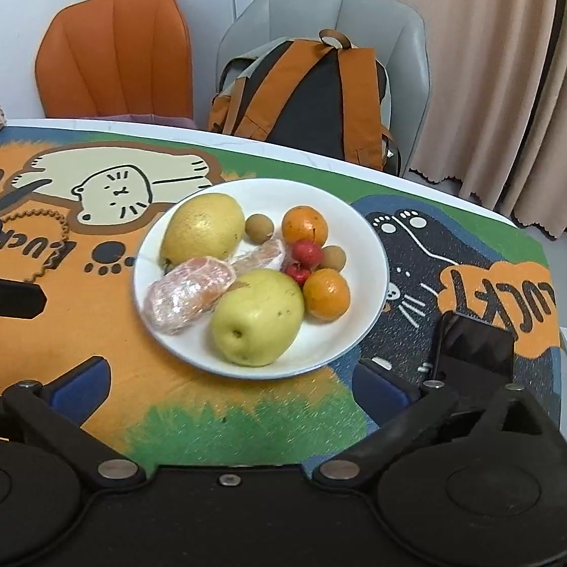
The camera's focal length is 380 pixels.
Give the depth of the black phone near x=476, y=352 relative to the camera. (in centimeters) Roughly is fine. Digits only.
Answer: 26
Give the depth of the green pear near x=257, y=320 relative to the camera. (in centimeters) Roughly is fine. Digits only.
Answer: 24
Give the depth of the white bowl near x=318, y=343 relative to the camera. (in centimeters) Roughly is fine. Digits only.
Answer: 27
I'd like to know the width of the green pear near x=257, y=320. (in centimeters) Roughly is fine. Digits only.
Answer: 7
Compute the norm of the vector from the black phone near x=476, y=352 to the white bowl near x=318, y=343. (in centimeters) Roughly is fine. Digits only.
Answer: 14
